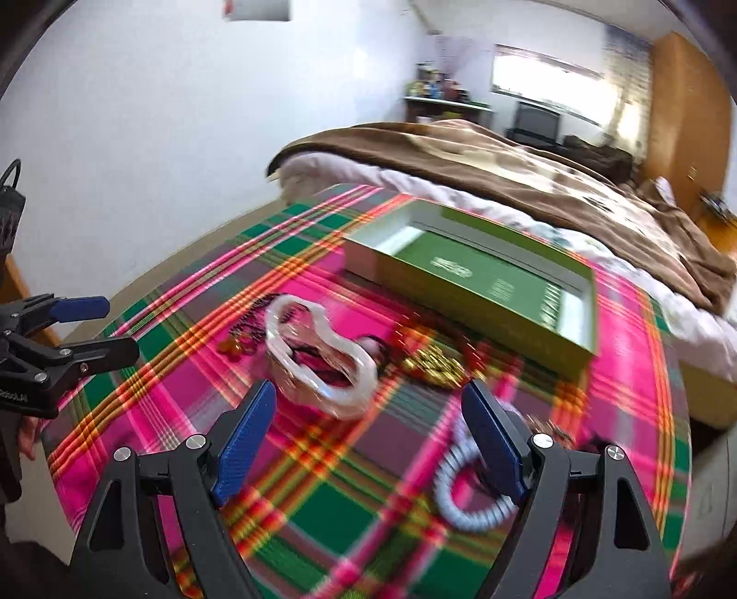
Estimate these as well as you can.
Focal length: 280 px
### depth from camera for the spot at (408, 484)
13.6 centimetres

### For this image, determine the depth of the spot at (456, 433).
15.4 centimetres

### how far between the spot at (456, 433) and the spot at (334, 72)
197.6 centimetres

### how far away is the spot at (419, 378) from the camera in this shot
18.8 centimetres

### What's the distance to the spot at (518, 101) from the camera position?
174.1 centimetres

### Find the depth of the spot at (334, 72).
131.9 centimetres

